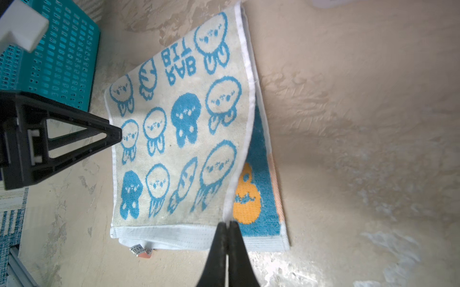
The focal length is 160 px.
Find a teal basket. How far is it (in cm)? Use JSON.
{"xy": [53, 72], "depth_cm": 28.5}
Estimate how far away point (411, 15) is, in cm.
12.6
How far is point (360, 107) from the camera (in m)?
0.14
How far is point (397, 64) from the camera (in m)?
0.13
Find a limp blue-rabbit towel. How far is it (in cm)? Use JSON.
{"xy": [181, 104], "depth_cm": 22.2}
